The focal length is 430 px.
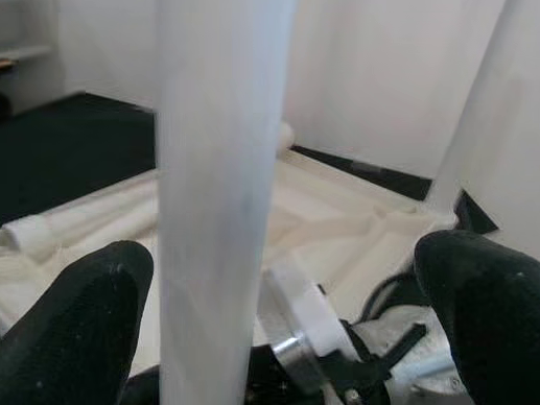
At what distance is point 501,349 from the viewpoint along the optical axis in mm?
75

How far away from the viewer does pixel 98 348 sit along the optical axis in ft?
0.23

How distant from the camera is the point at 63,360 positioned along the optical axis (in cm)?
6.3

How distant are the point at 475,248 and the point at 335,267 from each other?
426 millimetres

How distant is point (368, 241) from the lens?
21.95 inches

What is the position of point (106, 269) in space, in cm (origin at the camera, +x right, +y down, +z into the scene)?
(-3.0, 1.2, 7.9)

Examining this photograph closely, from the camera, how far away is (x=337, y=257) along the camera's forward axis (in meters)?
0.52

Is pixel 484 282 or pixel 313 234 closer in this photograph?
pixel 484 282

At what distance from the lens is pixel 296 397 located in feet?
0.65

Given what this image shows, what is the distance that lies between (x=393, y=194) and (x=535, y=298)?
1.978 feet

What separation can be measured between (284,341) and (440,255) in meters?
0.11

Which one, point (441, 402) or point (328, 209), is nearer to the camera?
point (441, 402)

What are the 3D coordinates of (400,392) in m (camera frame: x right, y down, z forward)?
(0.074, 0.108, 0.246)

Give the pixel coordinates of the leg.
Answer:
[221, 153]

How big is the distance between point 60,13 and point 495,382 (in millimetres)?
982

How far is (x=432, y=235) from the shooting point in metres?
0.10

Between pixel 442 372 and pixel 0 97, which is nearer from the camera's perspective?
pixel 442 372

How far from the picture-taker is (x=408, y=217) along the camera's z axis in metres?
0.62
